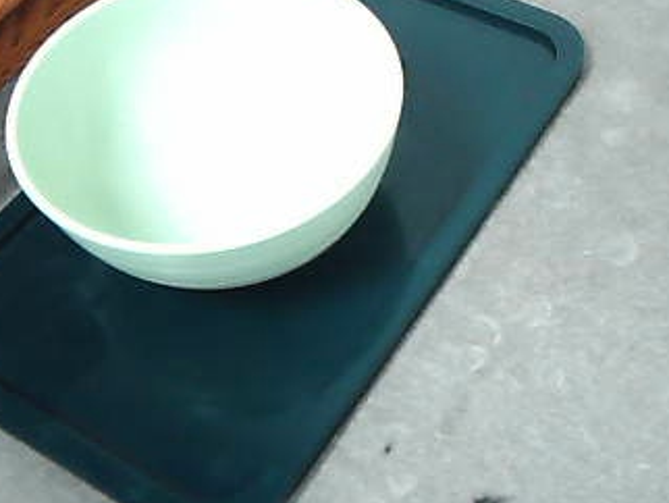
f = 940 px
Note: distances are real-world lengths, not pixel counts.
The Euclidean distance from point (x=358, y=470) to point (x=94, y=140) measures 159 millimeters.
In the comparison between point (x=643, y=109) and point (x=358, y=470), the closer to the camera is point (x=358, y=470).
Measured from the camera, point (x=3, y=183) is 394 millimeters away.
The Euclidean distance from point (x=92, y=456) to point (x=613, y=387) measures 176 millimeters.
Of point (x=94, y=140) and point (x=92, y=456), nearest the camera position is point (x=92, y=456).
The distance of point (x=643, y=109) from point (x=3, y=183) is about 264 millimeters.
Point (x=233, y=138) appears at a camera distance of 379 millimeters.
